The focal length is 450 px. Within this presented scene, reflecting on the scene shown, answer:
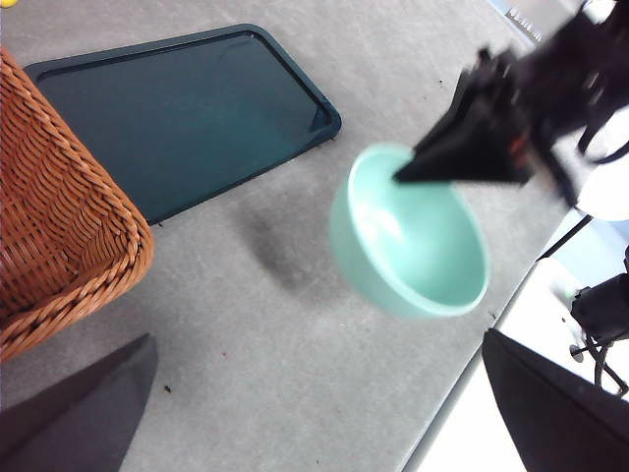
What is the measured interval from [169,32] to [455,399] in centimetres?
44.2

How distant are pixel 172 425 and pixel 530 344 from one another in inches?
13.82

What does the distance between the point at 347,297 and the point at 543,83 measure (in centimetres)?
21.7

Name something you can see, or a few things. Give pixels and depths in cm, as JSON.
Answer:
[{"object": "hanging bowl", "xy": [413, 231], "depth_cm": 37.1}, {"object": "tray", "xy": [178, 108], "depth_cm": 40.3}]

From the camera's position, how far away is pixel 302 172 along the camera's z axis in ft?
1.434

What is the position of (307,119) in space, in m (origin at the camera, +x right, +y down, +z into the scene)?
(-0.016, -0.124, 0.474)

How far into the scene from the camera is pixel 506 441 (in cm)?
38.5

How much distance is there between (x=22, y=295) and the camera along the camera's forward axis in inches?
10.72

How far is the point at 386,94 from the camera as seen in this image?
22.46 inches

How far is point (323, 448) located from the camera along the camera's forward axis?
12.37 inches

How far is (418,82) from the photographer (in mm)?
620

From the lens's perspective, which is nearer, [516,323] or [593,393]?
[593,393]

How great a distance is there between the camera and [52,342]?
273 mm

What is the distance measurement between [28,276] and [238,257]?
141 mm

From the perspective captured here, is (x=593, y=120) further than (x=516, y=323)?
No

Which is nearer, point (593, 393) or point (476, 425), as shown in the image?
point (593, 393)

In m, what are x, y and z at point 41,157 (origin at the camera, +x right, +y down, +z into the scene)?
(-0.176, -0.049, 0.281)

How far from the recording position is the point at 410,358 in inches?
15.12
